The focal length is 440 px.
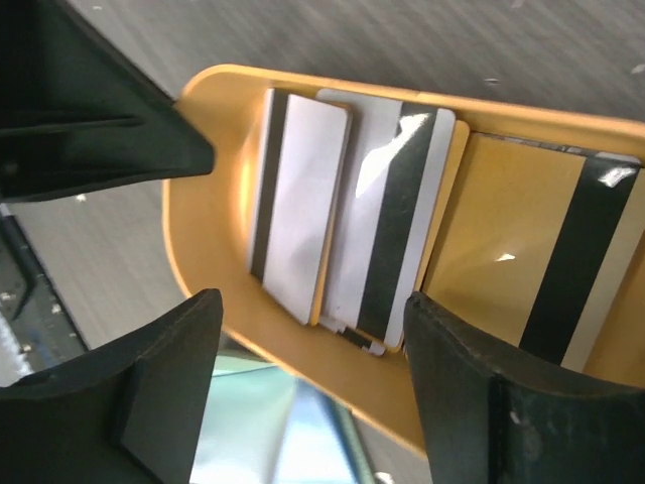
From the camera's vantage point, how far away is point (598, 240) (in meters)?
0.124

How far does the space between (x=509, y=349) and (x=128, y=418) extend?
0.251 ft

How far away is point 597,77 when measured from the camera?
0.448ft

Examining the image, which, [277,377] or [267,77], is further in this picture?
[277,377]

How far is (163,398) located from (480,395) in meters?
0.065

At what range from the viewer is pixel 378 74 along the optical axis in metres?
0.176

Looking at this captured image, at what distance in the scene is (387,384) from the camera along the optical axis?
6.16 inches

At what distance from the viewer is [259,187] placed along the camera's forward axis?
180 millimetres

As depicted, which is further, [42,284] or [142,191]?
[42,284]

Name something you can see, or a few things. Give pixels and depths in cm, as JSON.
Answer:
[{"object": "credit cards", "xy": [380, 222], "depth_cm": 15.3}]

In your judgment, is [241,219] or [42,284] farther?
[42,284]

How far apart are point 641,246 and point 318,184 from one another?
0.333 feet

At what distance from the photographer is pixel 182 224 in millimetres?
186

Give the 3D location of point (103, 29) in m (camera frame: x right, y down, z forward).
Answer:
(-0.136, -0.131, 0.267)

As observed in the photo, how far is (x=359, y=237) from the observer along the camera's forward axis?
159mm

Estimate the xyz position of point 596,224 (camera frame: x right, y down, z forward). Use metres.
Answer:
(0.077, -0.005, 0.123)

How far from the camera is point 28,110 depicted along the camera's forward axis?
0.460 ft

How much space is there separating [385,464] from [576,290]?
0.130 metres
